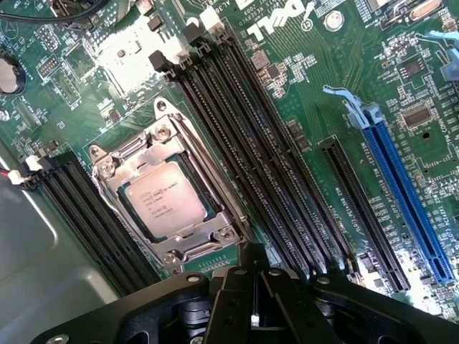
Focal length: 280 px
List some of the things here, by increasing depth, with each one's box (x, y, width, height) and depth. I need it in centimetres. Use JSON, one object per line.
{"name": "green motherboard", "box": [0, 0, 459, 322], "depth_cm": 16.1}
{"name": "silver CPU processor", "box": [89, 97, 161, 176], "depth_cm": 16.4}

